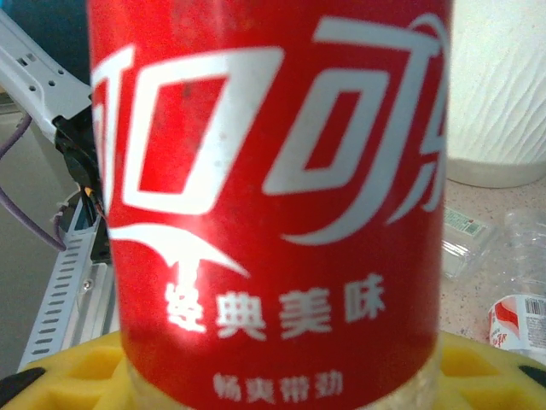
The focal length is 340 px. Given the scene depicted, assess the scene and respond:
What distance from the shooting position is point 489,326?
33.0 cm

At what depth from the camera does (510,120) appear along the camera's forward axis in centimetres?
35.8

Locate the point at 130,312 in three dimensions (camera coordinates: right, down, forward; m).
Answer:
(-0.026, 0.019, 0.061)

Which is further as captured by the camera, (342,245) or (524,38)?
(524,38)

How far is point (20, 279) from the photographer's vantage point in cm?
42.2

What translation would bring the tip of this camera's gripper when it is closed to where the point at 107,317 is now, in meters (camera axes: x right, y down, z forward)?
(-0.186, 0.086, 0.276)

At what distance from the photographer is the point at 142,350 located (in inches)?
2.41

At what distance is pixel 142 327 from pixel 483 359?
0.067 m

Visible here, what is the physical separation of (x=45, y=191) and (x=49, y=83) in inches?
9.43

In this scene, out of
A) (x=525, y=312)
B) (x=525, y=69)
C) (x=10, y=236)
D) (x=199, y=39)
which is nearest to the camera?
(x=199, y=39)

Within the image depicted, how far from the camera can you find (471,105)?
36.7 cm

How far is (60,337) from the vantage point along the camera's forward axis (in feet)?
1.174

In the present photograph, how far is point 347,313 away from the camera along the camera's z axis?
0.053 meters

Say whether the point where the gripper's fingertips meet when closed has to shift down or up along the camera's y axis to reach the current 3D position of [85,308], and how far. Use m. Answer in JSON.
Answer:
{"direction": "down", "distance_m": 0.080}

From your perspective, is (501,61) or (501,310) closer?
(501,310)

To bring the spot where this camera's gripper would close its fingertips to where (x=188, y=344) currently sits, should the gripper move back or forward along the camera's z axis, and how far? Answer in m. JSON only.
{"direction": "back", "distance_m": 0.039}

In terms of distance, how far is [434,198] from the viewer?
60 millimetres

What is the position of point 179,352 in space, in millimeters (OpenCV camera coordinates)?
(-16, 24, 55)

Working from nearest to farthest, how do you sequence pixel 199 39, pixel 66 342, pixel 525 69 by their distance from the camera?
pixel 199 39, pixel 525 69, pixel 66 342

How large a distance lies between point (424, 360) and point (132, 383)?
0.054 m

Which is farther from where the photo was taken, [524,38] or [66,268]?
[66,268]

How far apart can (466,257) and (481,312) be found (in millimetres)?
66

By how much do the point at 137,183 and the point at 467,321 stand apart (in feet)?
1.227

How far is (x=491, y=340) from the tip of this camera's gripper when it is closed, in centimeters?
29.7

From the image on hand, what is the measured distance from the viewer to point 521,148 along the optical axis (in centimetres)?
38.2

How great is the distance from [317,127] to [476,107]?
396 mm

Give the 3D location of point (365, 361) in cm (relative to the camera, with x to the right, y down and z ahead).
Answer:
(1.5, 2.5, 5.5)
